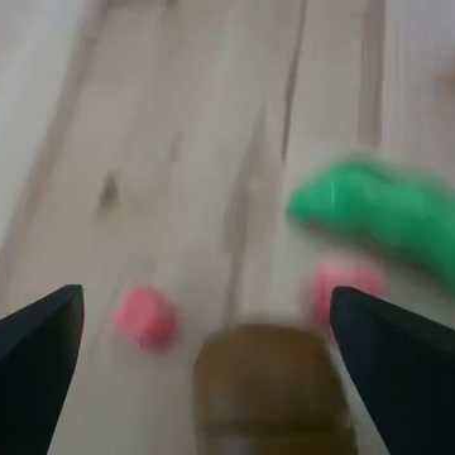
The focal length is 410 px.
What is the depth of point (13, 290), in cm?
23.1
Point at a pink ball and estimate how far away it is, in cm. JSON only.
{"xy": [147, 314], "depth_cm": 18.1}
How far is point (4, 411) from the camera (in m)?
0.07
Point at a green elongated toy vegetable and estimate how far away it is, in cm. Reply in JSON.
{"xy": [379, 202], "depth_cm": 17.6}
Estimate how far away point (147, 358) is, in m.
0.21
